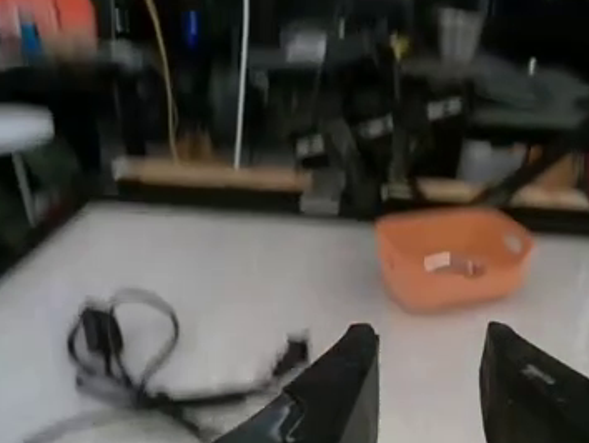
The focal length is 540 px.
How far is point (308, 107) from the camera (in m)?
0.532
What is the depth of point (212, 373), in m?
0.433
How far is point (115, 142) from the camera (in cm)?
221.5
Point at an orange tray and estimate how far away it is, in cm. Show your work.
Location: (455, 252)
Endpoints: (381, 266), (532, 248)
Span in pixels = √((532 − 381)² + (266 − 248)²) = 152 px
Physical span ≈ 15.6 cm
Depth = focal length × physical span ÷ span in pixels = 540 × 15.6 ÷ 152 = 55.4 cm
